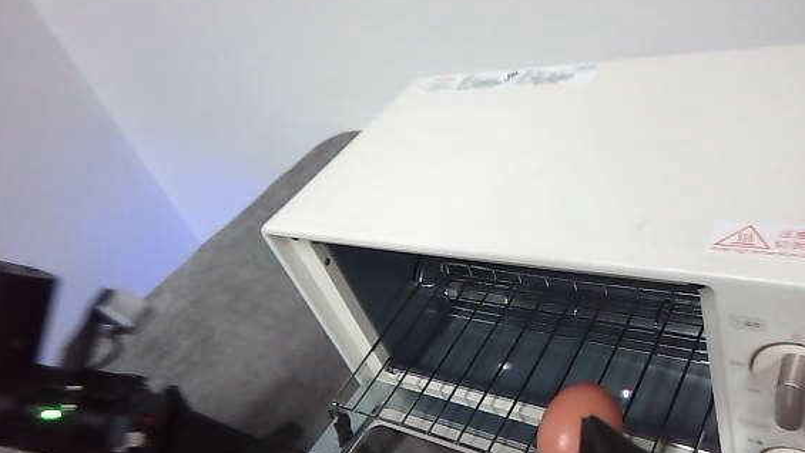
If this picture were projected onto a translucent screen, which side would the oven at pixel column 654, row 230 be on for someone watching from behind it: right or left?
left

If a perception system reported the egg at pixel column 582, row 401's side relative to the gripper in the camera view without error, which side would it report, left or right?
right

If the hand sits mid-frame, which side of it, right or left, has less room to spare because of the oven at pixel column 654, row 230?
right

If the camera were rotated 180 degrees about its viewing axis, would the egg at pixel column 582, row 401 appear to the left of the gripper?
yes

